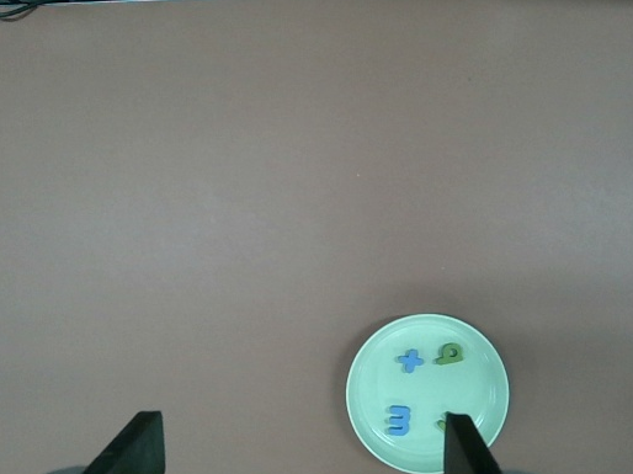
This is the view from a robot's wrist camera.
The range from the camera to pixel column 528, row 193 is 60.9 centimeters.
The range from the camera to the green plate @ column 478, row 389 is 58.9 centimeters.
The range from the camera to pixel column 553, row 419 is 59.1 centimeters.
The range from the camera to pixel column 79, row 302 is 62.9 centimeters.
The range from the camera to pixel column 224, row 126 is 63.3 centimeters.
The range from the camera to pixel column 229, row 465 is 60.9 centimeters.
